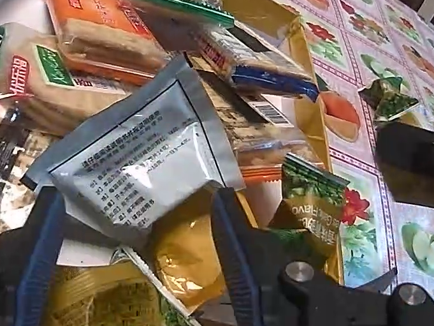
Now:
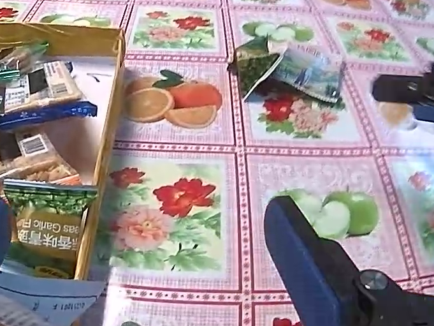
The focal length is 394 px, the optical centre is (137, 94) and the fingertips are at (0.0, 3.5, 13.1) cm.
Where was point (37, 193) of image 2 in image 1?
[308, 176]
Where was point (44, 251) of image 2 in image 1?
[318, 245]
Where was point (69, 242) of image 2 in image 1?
[332, 238]
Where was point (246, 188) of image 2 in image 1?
[388, 211]
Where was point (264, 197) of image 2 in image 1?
[399, 223]
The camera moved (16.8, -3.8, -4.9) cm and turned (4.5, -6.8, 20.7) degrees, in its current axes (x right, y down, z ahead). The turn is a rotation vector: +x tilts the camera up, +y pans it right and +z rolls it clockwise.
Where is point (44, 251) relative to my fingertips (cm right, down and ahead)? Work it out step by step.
Match in image 1: (318, 245)
Lens distortion: too large to triangulate
Estimated depth ≈ 18.8 cm
Right of the camera ≈ -4.8 cm
Down from the camera ≈ 8.1 cm
From the fingertips = (right, down, depth) − fingertips = (-4.8, 8.1, 18.8) − (0.0, 3.5, 13.1) = (-4.8, 4.6, 5.7) cm
Would closing now pinch that exact spot? no
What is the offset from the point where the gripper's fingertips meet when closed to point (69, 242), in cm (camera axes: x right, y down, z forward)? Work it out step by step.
Match in image 1: (332, 238)
Lens distortion: too large to triangulate
Estimated depth ≈ 19.4 cm
Right of the camera ≈ -3.6 cm
Down from the camera ≈ 7.8 cm
From the fingertips = (right, down, depth) − fingertips = (-3.6, 7.8, 19.4) − (0.0, 3.5, 13.1) = (-3.6, 4.3, 6.3) cm
Would closing now pinch that exact spot? no
